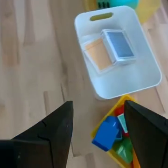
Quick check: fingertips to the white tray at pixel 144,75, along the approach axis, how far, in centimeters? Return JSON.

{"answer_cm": 24}

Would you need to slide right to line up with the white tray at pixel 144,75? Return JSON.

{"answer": true}

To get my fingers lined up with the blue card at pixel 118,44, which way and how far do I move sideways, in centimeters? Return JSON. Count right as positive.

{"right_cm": 6}

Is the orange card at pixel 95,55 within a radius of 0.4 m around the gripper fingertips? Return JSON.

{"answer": true}

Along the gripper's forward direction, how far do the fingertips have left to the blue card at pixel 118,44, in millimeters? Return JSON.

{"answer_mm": 274}

